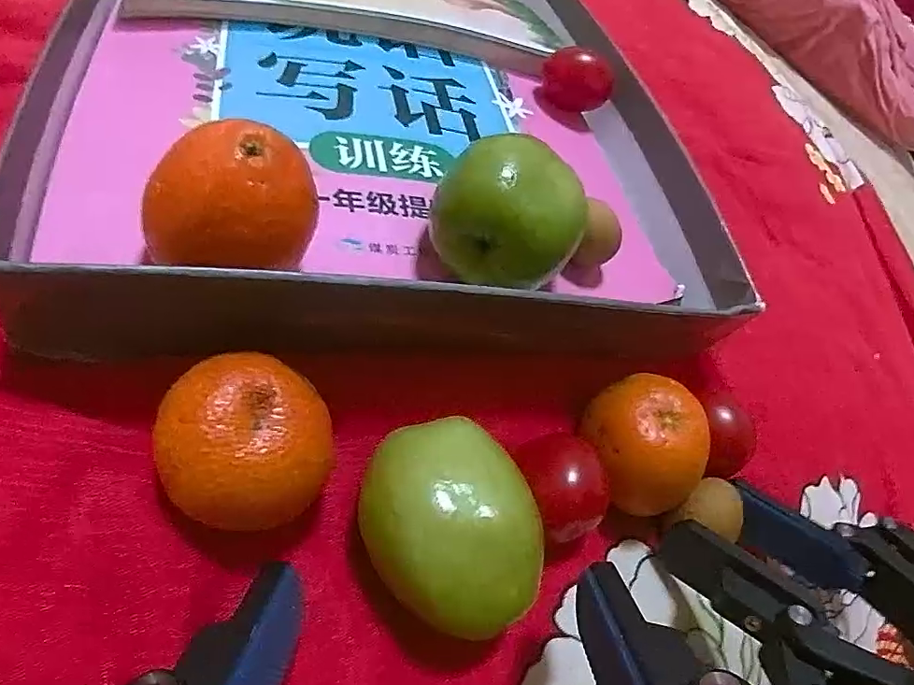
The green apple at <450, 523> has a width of 4 centimeters.
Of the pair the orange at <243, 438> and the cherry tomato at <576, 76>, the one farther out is the cherry tomato.
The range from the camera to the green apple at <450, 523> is 12 centimeters.
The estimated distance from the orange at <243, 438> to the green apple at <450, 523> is 5 centimeters.
